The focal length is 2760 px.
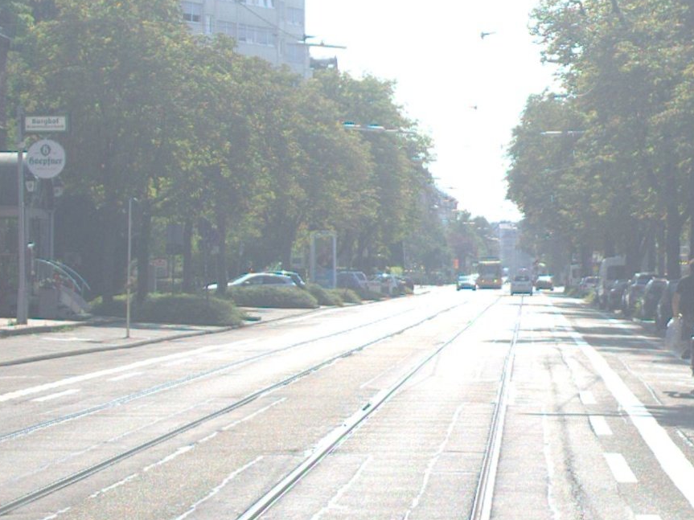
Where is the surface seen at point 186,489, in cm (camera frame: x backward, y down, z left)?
(-1907, 158, 111)

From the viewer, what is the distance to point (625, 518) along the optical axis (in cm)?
1696

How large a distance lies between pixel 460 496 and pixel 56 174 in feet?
175

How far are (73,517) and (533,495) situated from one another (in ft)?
11.2

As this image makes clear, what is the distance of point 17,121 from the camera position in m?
79.3

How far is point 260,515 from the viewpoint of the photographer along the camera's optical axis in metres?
17.2

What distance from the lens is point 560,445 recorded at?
24.0 m

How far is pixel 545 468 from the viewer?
21.0 metres

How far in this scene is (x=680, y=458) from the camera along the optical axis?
22.5m

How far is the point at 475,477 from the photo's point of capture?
20.1 metres

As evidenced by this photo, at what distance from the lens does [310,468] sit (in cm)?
2084

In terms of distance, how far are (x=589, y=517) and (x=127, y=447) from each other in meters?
7.31

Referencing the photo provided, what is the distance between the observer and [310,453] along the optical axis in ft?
74.6

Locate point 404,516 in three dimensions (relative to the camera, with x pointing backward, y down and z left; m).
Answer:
(-17.00, 1.57, -0.36)

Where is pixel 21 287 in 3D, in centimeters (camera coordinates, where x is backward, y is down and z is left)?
(-7131, 69, 834)
